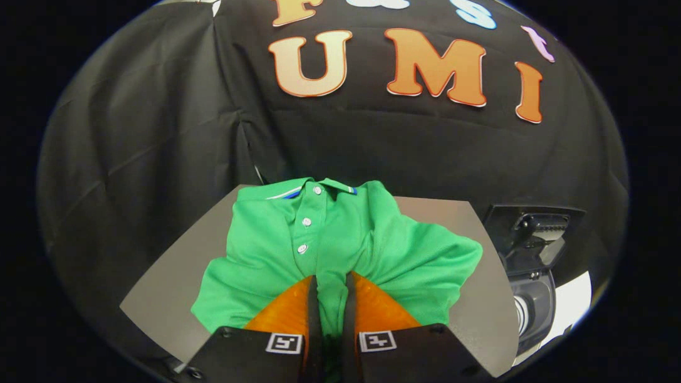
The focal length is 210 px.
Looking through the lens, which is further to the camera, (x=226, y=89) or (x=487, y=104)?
(x=226, y=89)

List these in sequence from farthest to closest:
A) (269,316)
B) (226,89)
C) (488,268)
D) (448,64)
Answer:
(226,89), (448,64), (488,268), (269,316)

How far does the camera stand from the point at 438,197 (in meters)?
0.892

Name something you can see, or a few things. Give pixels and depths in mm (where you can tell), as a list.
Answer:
- green shirt (333, 241): 164 mm
- washing machine (530, 279)

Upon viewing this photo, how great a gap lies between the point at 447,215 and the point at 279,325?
270 mm

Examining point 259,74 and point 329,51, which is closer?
point 329,51

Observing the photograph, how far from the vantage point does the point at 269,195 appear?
0.676 feet

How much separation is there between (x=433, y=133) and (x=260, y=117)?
0.755 metres

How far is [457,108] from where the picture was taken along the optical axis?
635 mm

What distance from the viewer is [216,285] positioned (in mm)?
118

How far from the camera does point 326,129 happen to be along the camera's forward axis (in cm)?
83.0

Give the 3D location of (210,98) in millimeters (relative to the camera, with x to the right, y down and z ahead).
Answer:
(-541, -462, 651)

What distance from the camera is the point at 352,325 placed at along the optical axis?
76 mm

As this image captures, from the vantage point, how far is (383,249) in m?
0.154

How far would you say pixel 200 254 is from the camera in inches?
7.65

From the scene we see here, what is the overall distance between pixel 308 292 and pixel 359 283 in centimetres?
3.3

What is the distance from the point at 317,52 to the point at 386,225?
79.5 centimetres

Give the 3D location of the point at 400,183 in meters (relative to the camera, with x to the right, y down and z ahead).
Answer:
(0.273, -0.044, 0.903)
